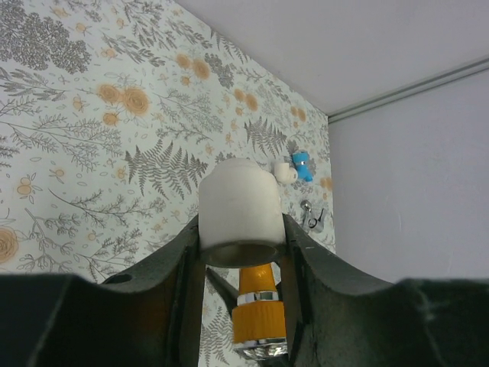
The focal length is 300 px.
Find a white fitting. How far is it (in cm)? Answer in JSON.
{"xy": [241, 231], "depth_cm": 11.8}
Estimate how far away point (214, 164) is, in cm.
56.6
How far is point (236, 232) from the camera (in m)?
0.118
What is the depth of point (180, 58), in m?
0.550
